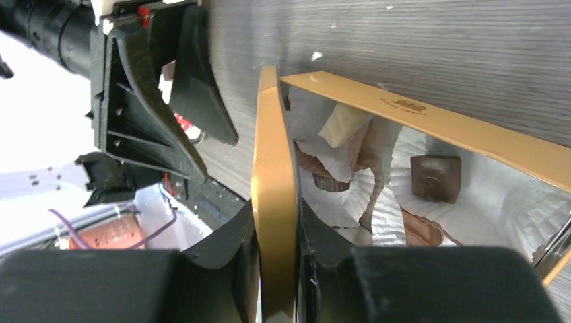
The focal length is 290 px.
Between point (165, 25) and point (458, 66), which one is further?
point (165, 25)

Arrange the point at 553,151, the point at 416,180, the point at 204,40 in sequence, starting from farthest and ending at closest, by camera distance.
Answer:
the point at 204,40 > the point at 416,180 > the point at 553,151

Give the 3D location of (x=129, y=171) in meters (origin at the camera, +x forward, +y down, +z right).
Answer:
(0.519, 0.012, -0.273)

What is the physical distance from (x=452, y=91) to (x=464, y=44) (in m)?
0.026

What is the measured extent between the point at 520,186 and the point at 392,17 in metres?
0.125

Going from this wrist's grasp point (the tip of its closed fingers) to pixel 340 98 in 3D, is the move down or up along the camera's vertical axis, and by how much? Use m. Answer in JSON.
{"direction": "up", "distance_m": 0.058}

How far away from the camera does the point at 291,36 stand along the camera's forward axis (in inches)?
9.85

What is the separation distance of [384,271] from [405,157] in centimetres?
18.5

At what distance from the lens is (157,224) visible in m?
0.765

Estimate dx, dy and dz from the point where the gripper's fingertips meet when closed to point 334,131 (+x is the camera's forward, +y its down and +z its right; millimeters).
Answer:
(59, -42, 41)

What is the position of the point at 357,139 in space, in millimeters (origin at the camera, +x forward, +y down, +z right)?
(219, -19, 57)

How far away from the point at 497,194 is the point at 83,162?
54.0cm

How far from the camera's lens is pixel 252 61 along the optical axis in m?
0.298

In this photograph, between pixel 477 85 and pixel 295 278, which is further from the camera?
pixel 477 85

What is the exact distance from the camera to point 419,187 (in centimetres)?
19.5

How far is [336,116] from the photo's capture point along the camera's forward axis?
0.205 meters

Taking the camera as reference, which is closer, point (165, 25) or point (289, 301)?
point (289, 301)

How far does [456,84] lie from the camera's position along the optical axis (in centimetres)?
17.1

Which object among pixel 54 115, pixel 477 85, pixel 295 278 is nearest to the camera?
pixel 295 278

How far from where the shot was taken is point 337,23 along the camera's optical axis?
8.47 inches

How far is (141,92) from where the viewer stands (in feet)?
0.613

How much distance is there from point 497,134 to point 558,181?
47 mm

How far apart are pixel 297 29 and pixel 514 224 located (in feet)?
0.672

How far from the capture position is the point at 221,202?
446 mm

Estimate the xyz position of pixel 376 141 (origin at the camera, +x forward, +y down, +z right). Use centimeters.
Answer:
(21.7, -1.8, 7.0)

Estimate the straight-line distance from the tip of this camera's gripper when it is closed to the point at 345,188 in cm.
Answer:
9.8

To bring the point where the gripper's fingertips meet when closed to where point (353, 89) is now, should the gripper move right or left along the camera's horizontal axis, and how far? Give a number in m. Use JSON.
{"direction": "right", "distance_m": 0.051}
